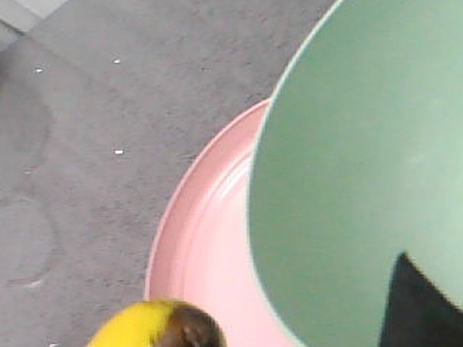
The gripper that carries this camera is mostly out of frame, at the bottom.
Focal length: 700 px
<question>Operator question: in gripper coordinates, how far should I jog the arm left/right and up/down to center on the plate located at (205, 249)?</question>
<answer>The gripper should go 3.3 cm to the right and 16.2 cm down.</answer>
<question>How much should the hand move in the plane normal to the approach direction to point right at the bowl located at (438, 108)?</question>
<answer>To center the bowl located at (438, 108) on the tool axis, the gripper moves 12.9 cm to the right and 2.6 cm down.</answer>
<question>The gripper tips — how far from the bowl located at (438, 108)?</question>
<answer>25.1 cm from the fingertips.</answer>
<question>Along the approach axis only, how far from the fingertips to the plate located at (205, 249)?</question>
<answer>32.7 cm along the approach axis.</answer>
